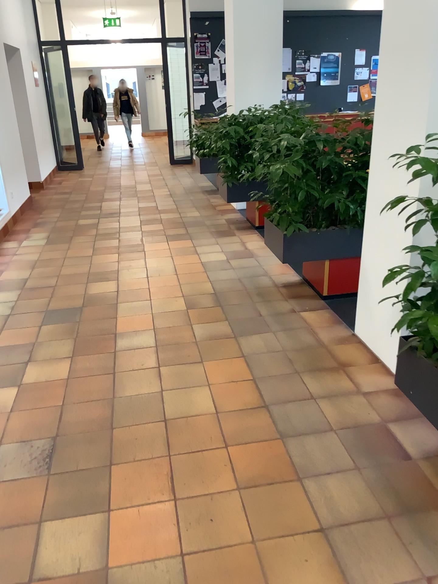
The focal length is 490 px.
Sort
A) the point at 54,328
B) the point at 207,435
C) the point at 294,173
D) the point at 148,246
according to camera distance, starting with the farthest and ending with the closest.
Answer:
the point at 148,246 > the point at 54,328 > the point at 294,173 > the point at 207,435

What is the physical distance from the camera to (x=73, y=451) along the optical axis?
2148mm

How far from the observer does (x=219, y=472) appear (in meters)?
2.01

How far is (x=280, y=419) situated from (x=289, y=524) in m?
0.60

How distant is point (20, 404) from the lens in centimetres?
249

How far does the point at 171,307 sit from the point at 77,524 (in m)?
1.89

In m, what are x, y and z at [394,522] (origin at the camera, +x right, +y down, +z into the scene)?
(0.63, 0.85, 1.75)

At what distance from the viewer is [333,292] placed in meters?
3.49

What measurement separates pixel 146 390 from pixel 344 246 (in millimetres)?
1696

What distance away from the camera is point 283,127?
3.31 meters

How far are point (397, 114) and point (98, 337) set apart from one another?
7.09 feet

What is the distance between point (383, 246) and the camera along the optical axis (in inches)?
98.3

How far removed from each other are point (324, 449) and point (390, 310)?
89cm

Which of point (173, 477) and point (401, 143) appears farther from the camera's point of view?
point (401, 143)

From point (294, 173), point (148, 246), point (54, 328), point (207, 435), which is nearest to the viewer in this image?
point (207, 435)

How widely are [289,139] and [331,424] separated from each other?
1.83 metres

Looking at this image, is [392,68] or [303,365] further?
[303,365]

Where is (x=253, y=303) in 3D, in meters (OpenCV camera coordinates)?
(0.26, 0.13, 3.56)

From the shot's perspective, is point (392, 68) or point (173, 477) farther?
point (392, 68)

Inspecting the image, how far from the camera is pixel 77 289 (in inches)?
154

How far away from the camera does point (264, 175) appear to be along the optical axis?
3367mm

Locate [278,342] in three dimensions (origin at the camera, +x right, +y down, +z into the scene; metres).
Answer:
(0.37, 0.35, 3.01)

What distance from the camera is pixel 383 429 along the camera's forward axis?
2.21 m
